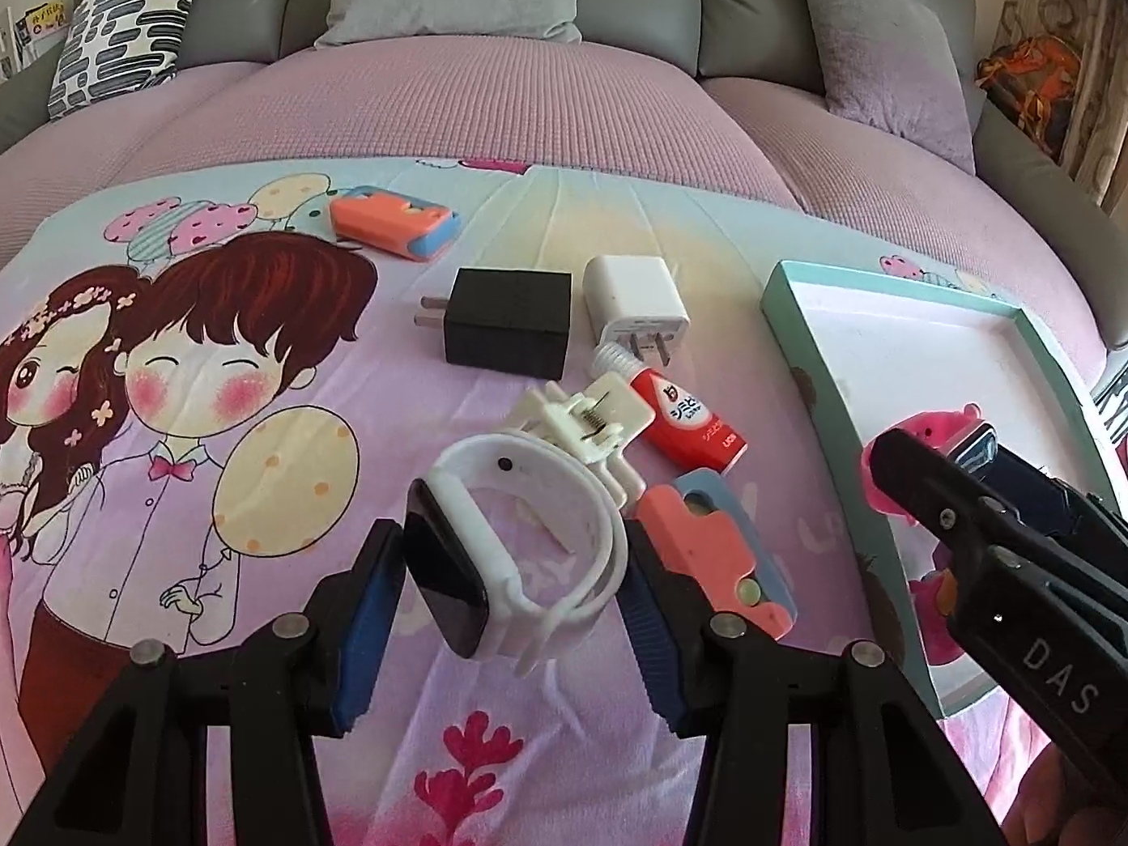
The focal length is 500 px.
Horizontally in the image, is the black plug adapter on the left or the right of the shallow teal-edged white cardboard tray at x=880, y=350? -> Left
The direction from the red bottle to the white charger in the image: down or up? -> Up
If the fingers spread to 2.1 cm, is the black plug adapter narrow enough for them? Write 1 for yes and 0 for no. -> 0
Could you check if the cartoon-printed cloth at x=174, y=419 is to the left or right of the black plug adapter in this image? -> Left
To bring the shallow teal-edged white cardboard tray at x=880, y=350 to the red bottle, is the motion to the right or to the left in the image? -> Left
